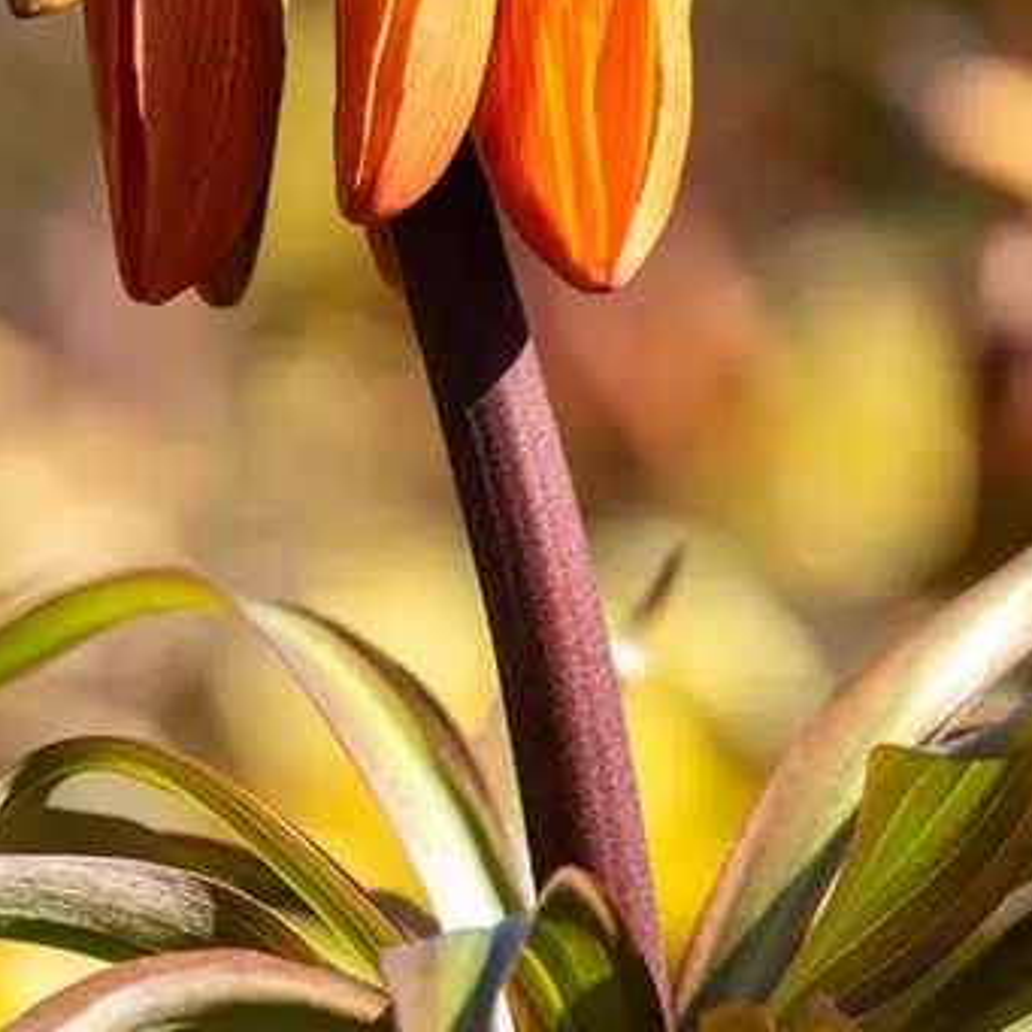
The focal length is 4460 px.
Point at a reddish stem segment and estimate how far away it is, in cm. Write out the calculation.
Location: (525, 549)
Opposite edges: (440, 180), (658, 991)
Size in pixels = √((658 - 440)² + (991 - 180)²) = 840 px
Physical size ≈ 7.9 cm
Depth = focal length · physical size / size in pixels = 4460 · 7.9 / 840 = 41.9 cm
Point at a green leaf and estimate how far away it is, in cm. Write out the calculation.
Location: (331, 685)
Opposite edges: (4, 624), (512, 848)
Size in pixels = √((512 - 4)² + (848 - 624)²) = 555 px
Physical size ≈ 5.6 cm
Depth = focal length · physical size / size in pixels = 4460 · 5.6 / 555 = 45.0 cm
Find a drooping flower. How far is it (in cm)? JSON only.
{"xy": [594, 10], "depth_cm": 40.0}
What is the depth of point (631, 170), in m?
0.403
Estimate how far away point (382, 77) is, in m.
0.393
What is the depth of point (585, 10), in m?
0.400
